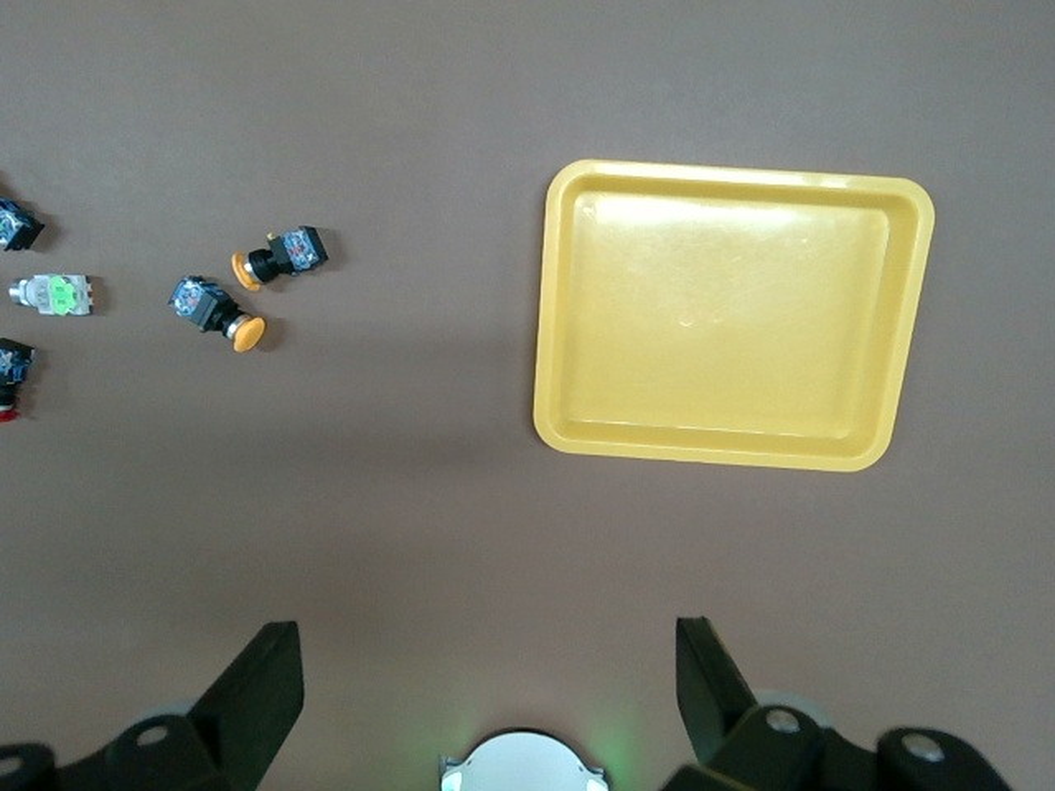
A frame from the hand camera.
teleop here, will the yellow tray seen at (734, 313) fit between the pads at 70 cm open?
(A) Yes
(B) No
A
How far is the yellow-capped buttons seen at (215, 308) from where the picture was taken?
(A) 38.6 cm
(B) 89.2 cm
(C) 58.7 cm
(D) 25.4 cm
C
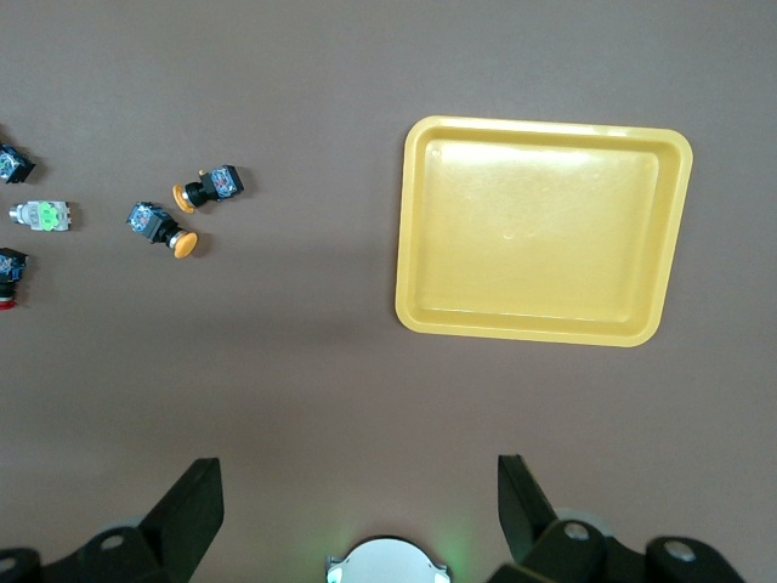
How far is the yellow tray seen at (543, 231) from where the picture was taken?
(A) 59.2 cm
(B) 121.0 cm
A
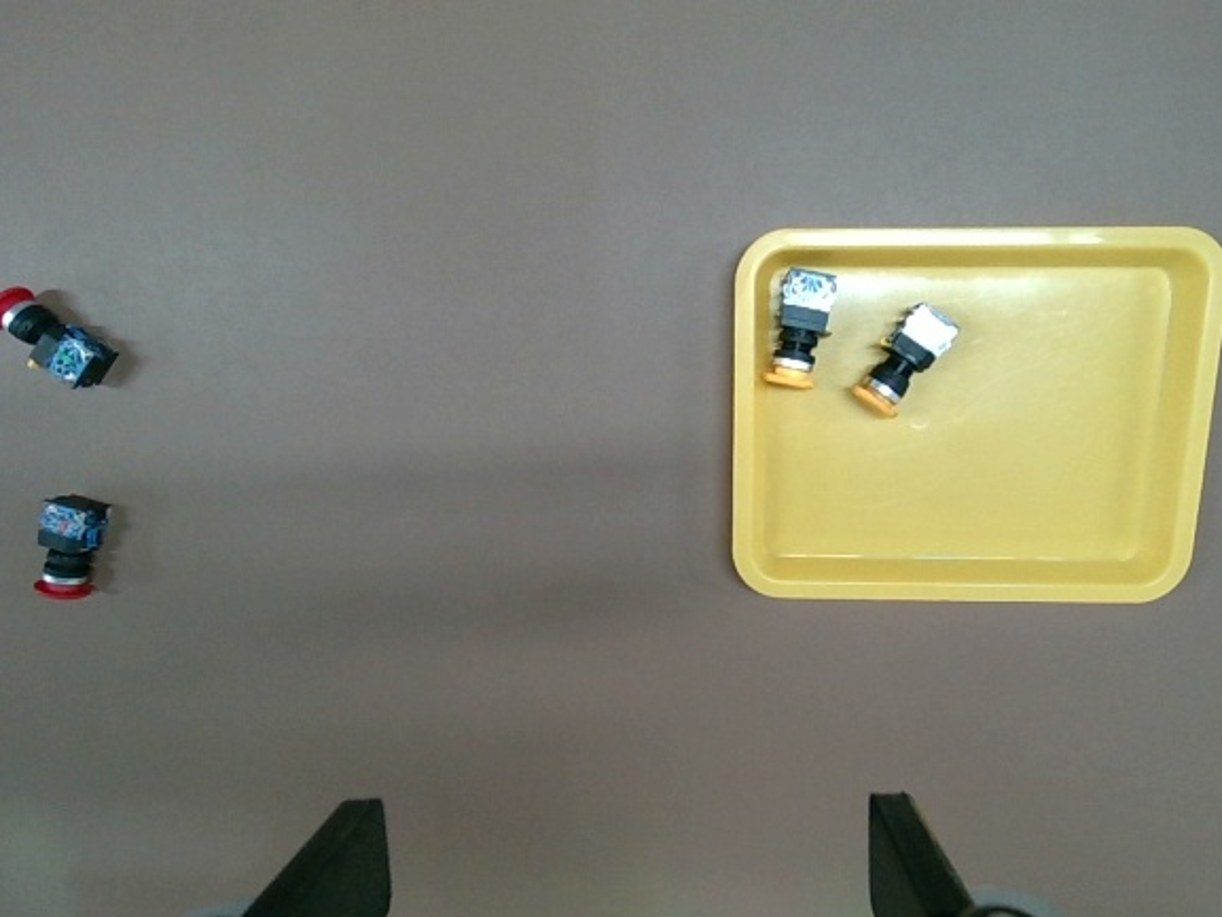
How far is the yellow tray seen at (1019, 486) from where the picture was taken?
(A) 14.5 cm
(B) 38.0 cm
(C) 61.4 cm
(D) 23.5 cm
C
